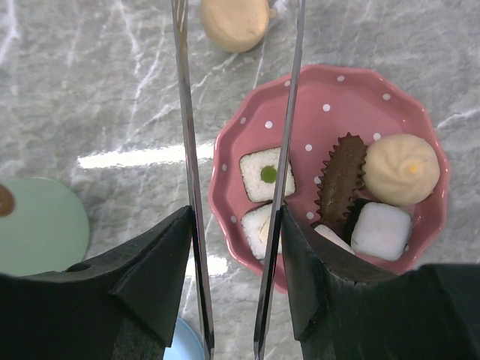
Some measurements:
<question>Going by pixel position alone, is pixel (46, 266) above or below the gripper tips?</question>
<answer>Below</answer>
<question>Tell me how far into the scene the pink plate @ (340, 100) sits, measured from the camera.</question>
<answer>25.5 centimeters</answer>
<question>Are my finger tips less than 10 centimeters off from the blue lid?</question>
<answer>No</answer>
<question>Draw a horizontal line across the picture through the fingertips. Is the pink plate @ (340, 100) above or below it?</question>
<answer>Above</answer>
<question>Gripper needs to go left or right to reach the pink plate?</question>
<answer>Right</answer>
